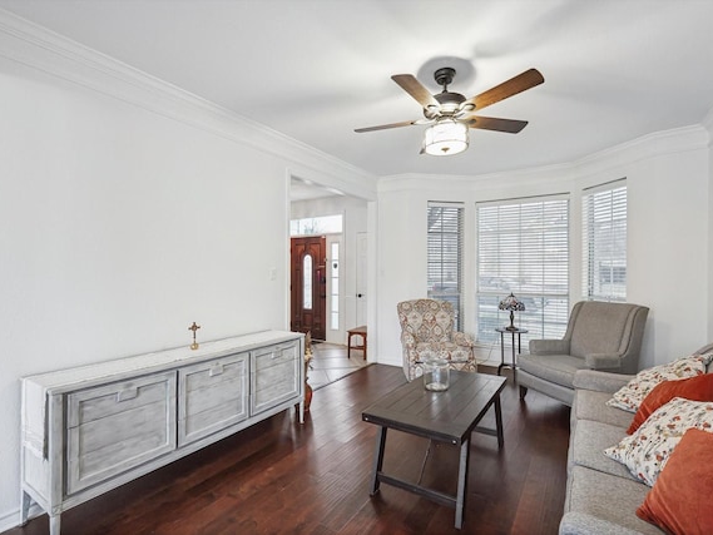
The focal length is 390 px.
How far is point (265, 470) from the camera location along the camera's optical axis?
2.67 m

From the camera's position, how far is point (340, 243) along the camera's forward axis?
6914 mm

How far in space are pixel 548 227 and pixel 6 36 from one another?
550 cm

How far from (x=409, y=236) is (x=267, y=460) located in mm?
3544

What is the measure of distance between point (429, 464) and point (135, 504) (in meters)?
1.87

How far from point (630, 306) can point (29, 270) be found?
4.85 m

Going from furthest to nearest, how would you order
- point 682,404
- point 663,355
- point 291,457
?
point 663,355, point 291,457, point 682,404

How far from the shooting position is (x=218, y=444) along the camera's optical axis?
3.05m

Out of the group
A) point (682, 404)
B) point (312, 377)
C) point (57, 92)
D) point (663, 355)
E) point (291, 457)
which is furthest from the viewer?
point (312, 377)

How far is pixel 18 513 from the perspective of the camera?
6.90ft

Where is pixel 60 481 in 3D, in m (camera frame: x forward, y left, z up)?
(1.92, 1.47, -1.06)

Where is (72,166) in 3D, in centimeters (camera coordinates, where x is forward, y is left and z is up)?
(235, 173, 62)

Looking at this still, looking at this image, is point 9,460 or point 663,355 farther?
point 663,355

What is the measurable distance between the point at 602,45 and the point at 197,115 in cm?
283

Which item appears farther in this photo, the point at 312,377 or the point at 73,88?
the point at 312,377

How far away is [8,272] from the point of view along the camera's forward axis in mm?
2086

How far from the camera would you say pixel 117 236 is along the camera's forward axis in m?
2.57

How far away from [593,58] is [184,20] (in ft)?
7.98

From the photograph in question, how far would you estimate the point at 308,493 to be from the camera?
2398mm

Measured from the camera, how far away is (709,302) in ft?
11.7

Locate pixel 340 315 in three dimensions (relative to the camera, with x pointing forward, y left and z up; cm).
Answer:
(692, 29, -85)

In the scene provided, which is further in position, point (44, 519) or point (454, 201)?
point (454, 201)

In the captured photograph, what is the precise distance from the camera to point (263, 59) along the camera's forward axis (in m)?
2.46
